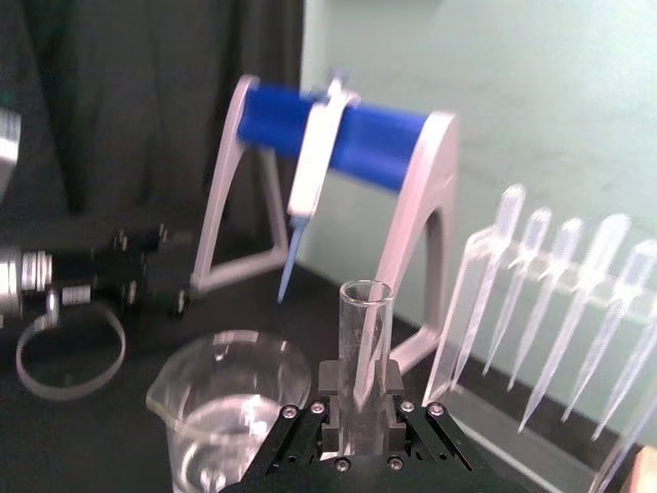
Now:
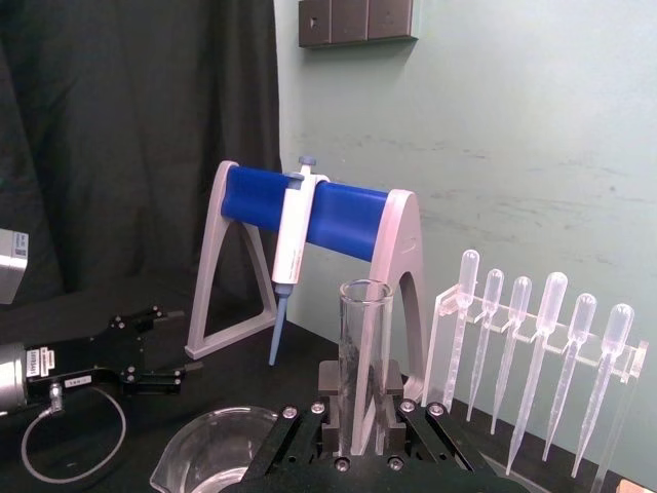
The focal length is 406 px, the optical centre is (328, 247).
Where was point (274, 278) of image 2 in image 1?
[290, 207]
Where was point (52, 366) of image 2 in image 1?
[50, 271]
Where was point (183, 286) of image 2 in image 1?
[191, 217]
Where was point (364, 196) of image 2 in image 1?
[399, 119]
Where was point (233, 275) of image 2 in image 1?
[243, 214]
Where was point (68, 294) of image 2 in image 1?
[73, 215]
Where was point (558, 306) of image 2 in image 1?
[611, 254]
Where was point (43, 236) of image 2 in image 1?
[48, 151]
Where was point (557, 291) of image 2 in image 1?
[613, 237]
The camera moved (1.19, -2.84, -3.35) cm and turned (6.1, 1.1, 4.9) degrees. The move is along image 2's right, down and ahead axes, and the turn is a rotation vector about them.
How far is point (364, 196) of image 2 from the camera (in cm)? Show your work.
In image 1: (399, 119)
Lens distortion: small
Corrected for the turn = (399, 119) rotated by (-6.1, -1.1, -4.9) degrees = (380, 160)
Parallax in y = 160 - 196 = -36 px
Pixels from centre = 160 - 247 = -87 px
Depth = (focal length * move down - pixels from centre * move ahead) / parallax = (406 * (-2.84) - (-87) * (-3.35)) / (-36) = (-1153.04 - 291.45) / (-36) = -1444.49 / (-36) = 40.1 cm
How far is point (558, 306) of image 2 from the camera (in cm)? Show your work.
In image 1: (611, 254)
Lens distortion: small
Corrected for the turn = (611, 254) rotated by (-6.1, -1.1, -4.9) degrees = (602, 273)
Parallax in x = 602 - 558 = 44 px
Pixels from centre = 602 - 328 = 274 px
Depth = (focal length * move right - pixels from centre * move ahead) / parallax = (406 * 1.19 - 274 * (-3.35)) / 44 = (483.14 - (-917.9)) / 44 = 1401.04 / 44 = 31.8 cm
